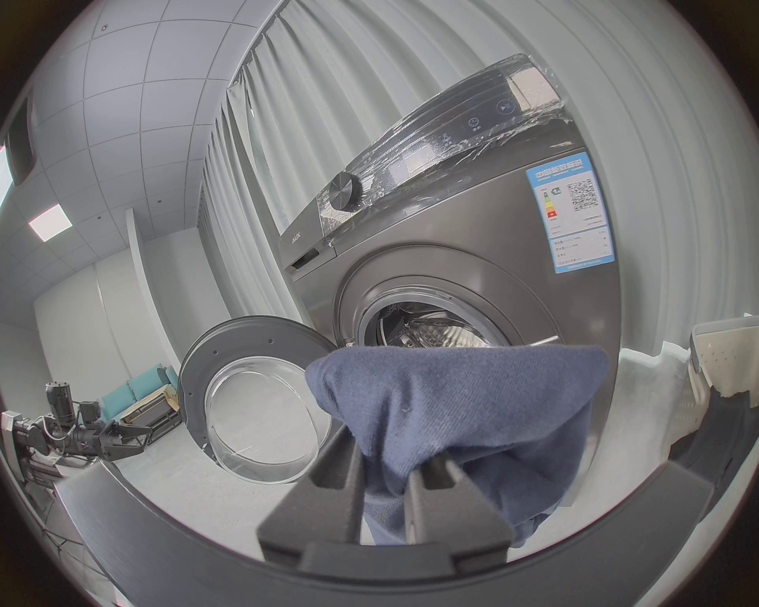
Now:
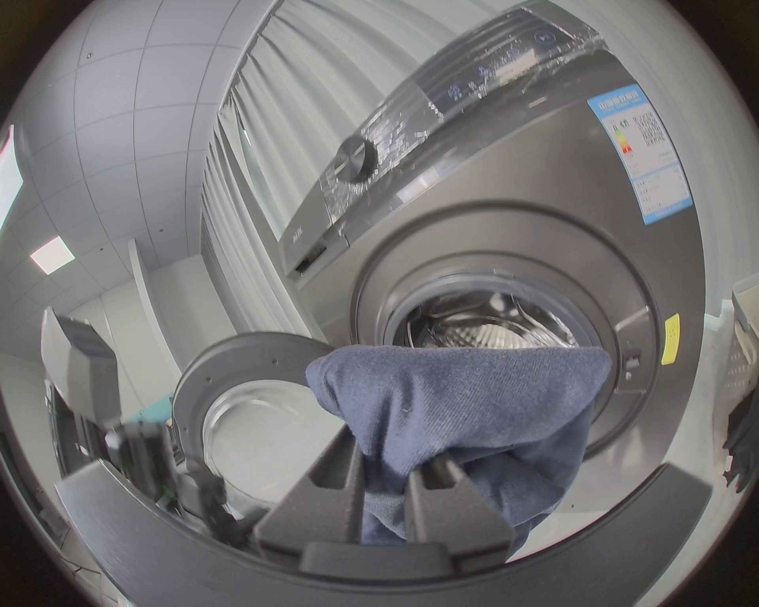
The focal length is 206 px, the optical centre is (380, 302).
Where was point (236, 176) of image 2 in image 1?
[240, 157]
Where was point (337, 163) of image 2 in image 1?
[332, 188]
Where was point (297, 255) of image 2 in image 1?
[295, 254]
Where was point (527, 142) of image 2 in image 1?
[470, 202]
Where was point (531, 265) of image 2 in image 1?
[465, 291]
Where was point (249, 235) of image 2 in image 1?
[248, 216]
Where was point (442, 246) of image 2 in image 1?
[404, 267]
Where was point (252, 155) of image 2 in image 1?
[258, 138]
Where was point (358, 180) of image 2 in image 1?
[346, 208]
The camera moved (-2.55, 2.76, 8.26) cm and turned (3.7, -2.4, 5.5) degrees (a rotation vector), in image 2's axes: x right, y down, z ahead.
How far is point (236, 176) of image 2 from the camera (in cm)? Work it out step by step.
In image 1: (240, 157)
Lens distortion: too large to triangulate
Depth by eye ≈ 123.2 cm
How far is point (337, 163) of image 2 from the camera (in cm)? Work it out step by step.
In image 1: (332, 188)
Lens distortion: too large to triangulate
Depth by eye ≈ 22.6 cm
